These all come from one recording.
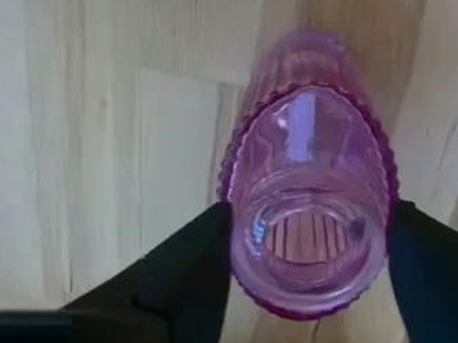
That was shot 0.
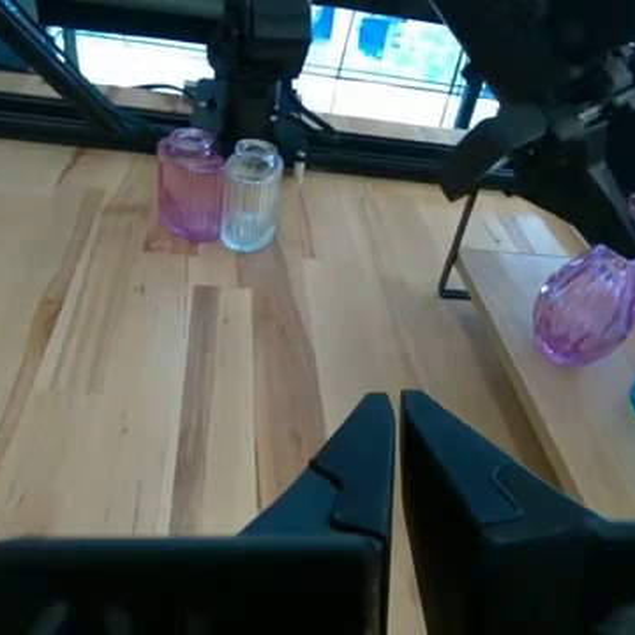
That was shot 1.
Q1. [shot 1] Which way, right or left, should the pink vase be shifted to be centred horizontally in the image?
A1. right

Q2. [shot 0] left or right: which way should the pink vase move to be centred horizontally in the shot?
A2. left

